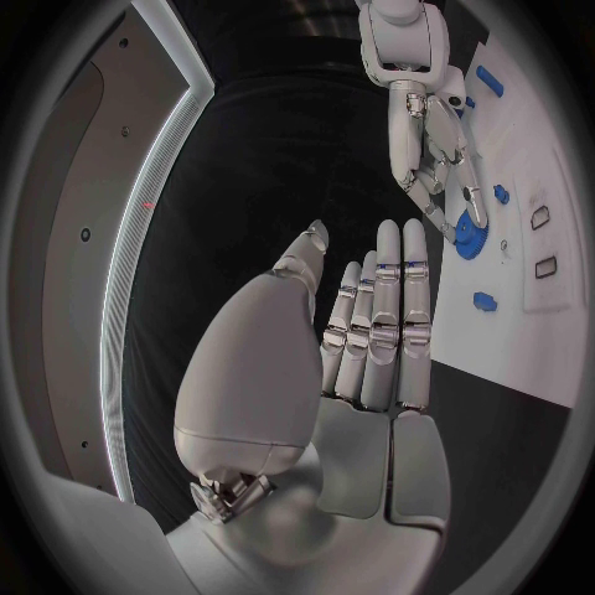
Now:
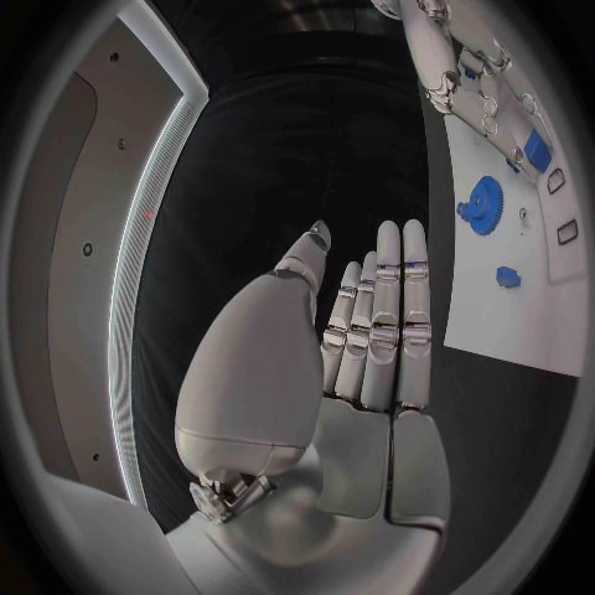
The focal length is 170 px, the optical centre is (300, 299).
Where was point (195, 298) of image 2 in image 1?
[190, 291]
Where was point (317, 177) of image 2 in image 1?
[317, 184]
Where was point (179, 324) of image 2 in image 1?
[173, 316]
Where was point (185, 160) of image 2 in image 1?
[187, 152]
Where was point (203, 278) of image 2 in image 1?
[200, 272]
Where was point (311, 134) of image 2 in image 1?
[314, 140]
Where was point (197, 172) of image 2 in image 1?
[199, 166]
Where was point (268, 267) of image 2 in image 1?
[266, 266]
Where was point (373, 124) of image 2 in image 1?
[375, 136]
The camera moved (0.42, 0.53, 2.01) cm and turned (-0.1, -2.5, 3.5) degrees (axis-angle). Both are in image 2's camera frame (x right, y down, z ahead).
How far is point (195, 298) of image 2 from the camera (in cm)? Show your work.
Same point in image 1: (190, 291)
Lens distortion: too large to triangulate
Estimated depth: about 72.9 cm
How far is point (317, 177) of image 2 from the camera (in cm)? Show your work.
Same point in image 1: (317, 184)
Lens distortion: too large to triangulate
Estimated depth: about 61.3 cm
